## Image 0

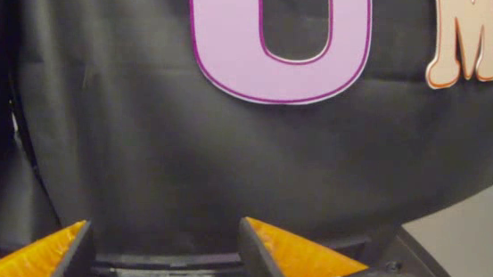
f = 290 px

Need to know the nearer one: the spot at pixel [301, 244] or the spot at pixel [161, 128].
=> The spot at pixel [301, 244]
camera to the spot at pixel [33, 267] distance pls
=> ~8.0 centimetres
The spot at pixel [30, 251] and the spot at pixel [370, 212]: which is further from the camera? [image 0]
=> The spot at pixel [370, 212]
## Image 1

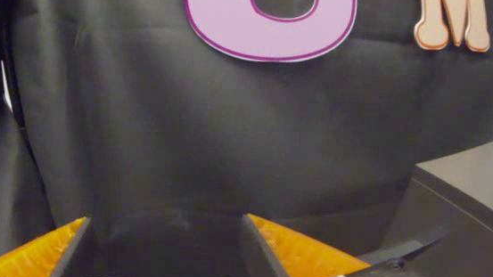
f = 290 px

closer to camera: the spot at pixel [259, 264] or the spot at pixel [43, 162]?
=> The spot at pixel [259, 264]
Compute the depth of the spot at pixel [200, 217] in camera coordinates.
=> ~38.3 centimetres
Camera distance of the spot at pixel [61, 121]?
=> ~30.0 centimetres
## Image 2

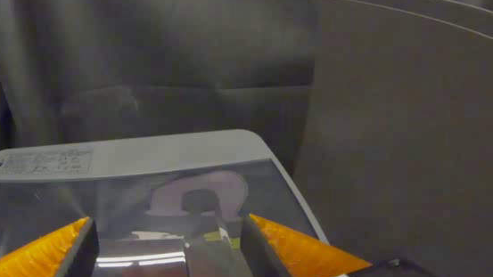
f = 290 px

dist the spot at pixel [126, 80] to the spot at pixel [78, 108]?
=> ~10.2 centimetres
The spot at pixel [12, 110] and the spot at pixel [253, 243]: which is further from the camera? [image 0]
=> The spot at pixel [12, 110]
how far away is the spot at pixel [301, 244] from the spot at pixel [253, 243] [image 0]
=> ~2.3 centimetres
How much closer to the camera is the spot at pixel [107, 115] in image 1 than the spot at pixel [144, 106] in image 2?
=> 13.8 centimetres
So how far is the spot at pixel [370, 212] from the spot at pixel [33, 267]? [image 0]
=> ~58.1 centimetres
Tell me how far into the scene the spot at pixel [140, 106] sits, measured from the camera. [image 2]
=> ~45.0 centimetres
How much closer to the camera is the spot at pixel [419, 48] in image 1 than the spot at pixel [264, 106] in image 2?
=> 15.1 centimetres
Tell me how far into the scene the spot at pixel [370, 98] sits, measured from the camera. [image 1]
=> ~36.7 centimetres
